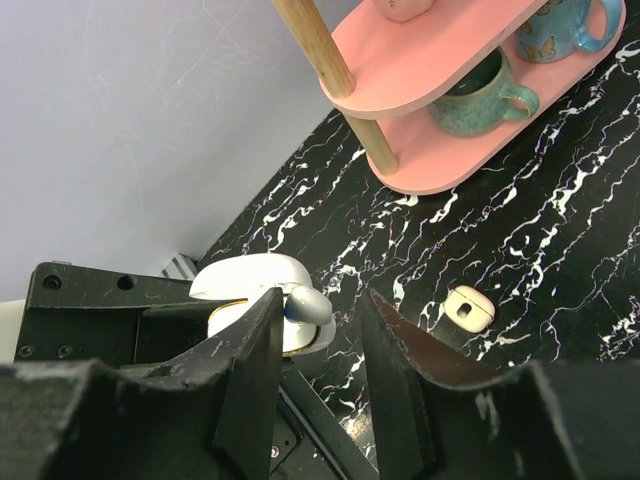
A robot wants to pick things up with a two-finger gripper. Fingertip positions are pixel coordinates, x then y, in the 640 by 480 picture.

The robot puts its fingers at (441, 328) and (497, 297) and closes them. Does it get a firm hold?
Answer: No

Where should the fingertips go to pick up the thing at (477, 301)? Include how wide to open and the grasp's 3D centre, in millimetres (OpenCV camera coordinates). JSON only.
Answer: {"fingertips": [[451, 332], [488, 290]], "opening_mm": 67, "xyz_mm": [175, 80, 467]}

